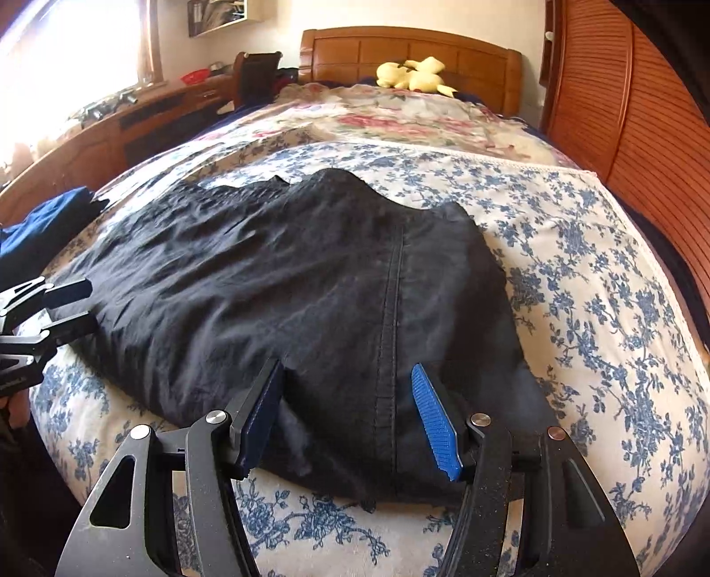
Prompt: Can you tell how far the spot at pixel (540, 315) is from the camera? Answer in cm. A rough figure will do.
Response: ~23 centimeters

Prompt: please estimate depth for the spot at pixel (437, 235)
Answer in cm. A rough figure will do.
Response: ~24 centimeters

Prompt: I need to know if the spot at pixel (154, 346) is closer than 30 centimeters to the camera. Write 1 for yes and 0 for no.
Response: 1

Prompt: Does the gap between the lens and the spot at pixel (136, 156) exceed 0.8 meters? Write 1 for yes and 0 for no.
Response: 1

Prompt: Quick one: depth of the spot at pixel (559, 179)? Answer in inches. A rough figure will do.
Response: ~17 inches

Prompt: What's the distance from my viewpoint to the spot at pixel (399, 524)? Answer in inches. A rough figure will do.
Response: ~4 inches

